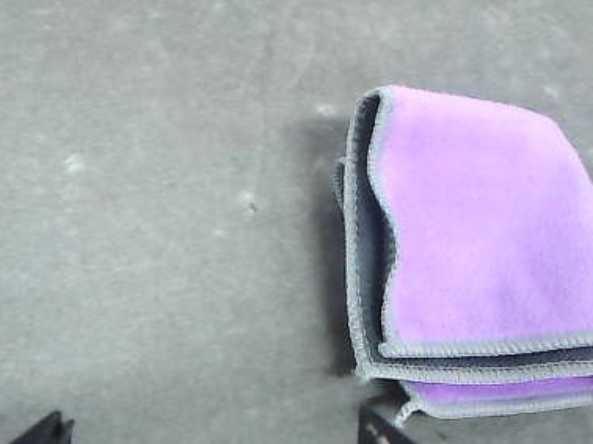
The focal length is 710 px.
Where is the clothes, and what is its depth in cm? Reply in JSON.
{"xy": [493, 248], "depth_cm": 30.7}
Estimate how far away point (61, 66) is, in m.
0.33
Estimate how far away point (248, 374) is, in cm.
28.2
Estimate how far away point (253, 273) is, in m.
0.30
